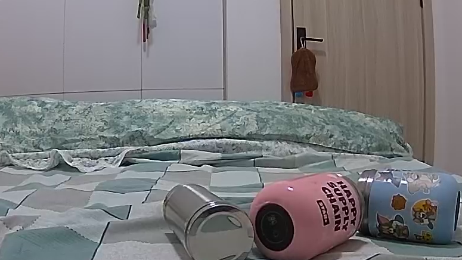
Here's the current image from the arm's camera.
Q: If someone who confuses left with right were asked to point at the object on the right here, which would they point at, the blue cartoon cup at (408, 207) or the pink cup at (302, 217)?
A: The pink cup.
Q: Wiping the photo from its left edge toward its right edge, which gets reached sooner, the blue cartoon cup at (408, 207) or the pink cup at (302, 217)?
A: The pink cup.
